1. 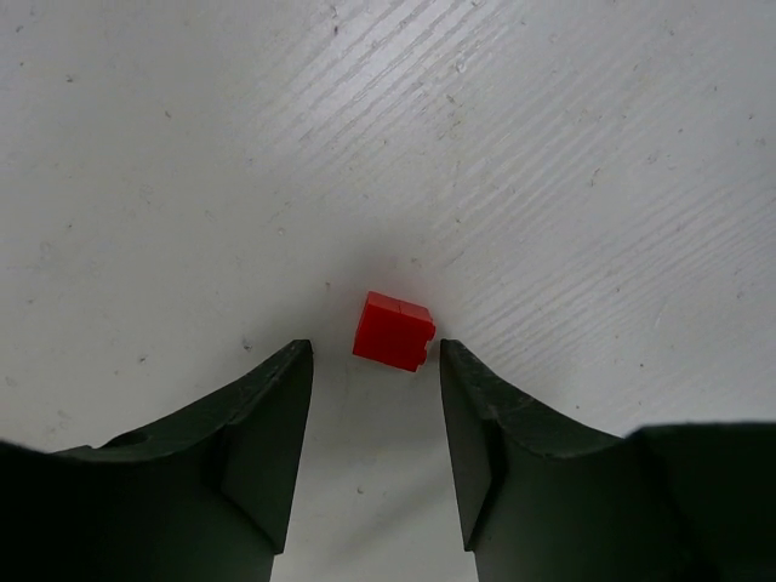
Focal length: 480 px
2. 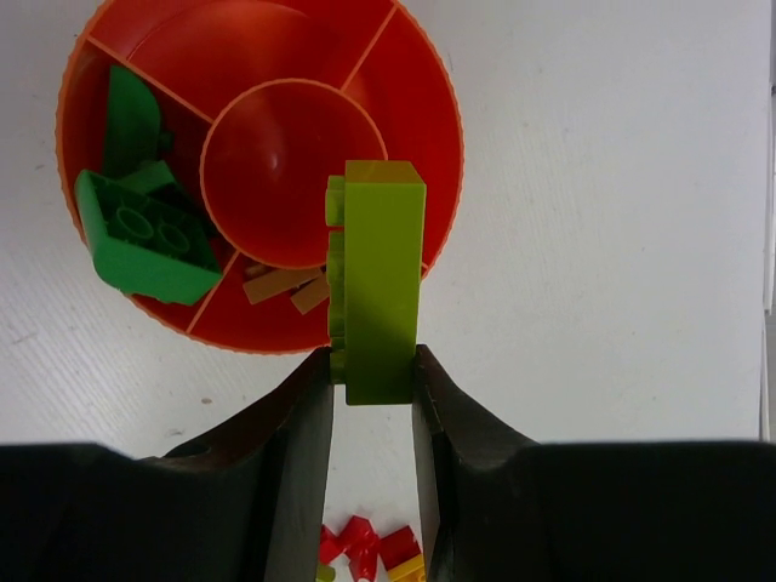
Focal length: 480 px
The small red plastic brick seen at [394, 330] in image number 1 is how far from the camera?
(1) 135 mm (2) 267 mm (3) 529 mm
(1) 135 mm

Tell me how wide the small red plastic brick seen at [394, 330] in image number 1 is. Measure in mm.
20 mm

